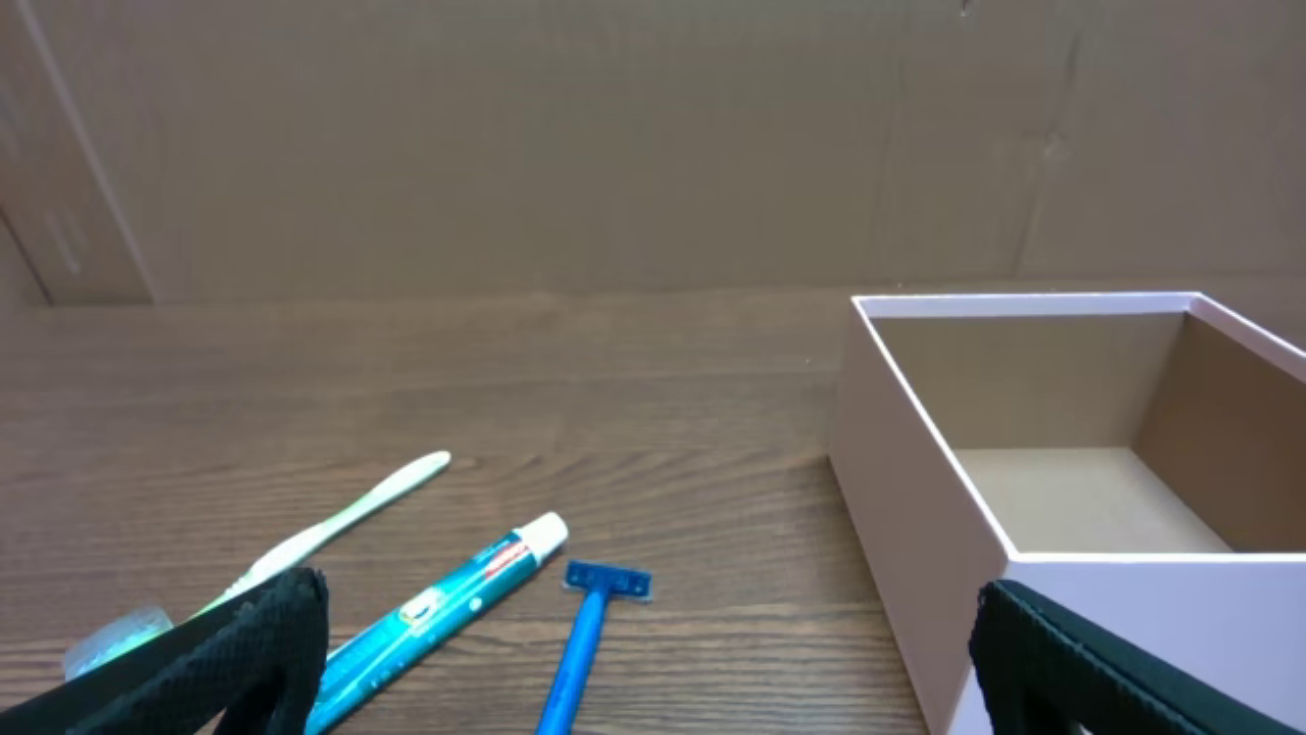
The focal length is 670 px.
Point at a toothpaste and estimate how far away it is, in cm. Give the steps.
Pixel: (370, 662)
Endpoints: (413, 599), (444, 640)
Size in the image = sqrt((444 - 413)^2 + (640 - 599)^2) = 51 px
Actual size ≈ 2.2 cm
Distance = focal length * actual size / size in the image = 670 * 2.2 / 51 = 28.9 cm
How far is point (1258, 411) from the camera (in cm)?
31.1
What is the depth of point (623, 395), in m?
0.463
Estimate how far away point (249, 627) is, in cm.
7.7
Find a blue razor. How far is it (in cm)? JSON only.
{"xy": [609, 580], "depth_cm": 30.6}
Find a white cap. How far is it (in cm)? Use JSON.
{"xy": [541, 531], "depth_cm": 32.0}
